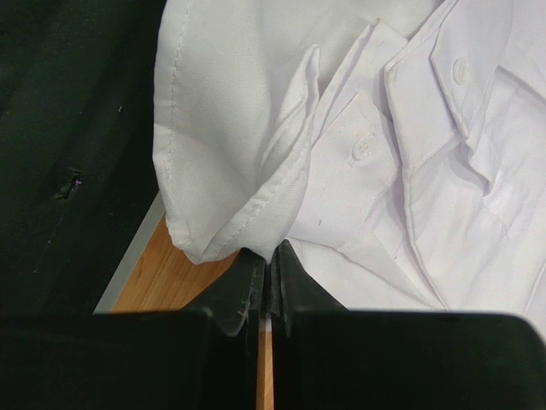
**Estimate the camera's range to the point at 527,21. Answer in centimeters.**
23.0 centimeters.

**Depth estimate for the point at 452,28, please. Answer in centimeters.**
Approximately 18.2 centimeters.

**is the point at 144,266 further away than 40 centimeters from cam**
No

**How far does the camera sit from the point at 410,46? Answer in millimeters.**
About 173 millimeters.

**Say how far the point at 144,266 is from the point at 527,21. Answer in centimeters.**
That's roughly 25.1 centimeters.

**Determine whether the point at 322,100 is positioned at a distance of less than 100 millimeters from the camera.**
No

